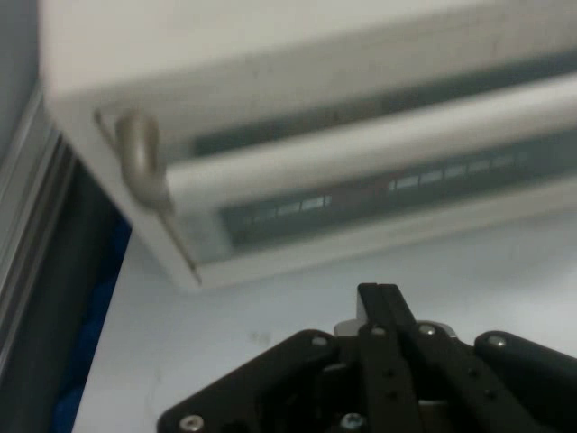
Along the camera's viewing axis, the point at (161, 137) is 29 cm out.
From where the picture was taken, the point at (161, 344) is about 52 cm away.
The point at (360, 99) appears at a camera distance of 30 cm.
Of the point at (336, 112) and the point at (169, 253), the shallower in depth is the point at (336, 112).
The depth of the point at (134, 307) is 54 cm.
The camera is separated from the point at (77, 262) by 57 cm.
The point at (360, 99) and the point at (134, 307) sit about 34 cm from each other.
